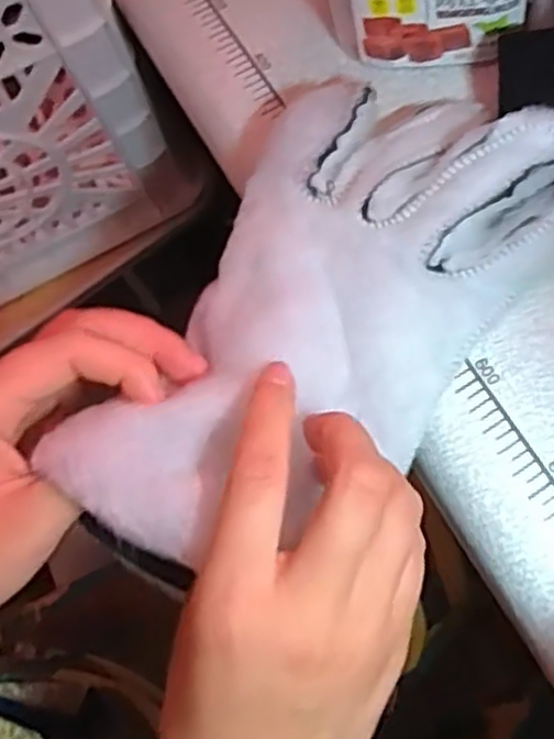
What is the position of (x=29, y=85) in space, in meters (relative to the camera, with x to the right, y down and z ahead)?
(-0.143, -0.167, 0.455)

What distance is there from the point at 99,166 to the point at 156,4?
0.165 meters

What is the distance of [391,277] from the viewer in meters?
0.316

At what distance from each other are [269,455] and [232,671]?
60 millimetres

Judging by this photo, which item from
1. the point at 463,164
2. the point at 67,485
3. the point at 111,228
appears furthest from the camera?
the point at 111,228

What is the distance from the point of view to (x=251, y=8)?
1.331 feet

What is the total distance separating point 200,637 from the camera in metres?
0.248

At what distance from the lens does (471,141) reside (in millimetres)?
308

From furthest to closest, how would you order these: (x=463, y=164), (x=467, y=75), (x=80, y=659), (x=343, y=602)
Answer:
(x=80, y=659) > (x=467, y=75) > (x=463, y=164) > (x=343, y=602)

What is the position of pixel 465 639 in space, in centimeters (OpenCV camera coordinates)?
(12.8, 17.6, 54.0)

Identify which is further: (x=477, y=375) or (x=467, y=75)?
(x=467, y=75)

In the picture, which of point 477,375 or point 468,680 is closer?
point 477,375

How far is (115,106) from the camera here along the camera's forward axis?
0.509 metres

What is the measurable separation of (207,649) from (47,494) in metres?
0.079

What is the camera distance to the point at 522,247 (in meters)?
0.307

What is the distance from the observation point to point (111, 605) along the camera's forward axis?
1.738ft

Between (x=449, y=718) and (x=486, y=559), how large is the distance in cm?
23.0

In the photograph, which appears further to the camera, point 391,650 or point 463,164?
point 463,164

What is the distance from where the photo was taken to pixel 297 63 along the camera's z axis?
0.389 m

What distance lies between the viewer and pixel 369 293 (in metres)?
0.315

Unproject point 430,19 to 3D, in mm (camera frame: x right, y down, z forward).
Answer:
(70, -162, 332)

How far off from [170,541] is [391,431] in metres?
0.091

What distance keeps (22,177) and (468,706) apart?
441 mm
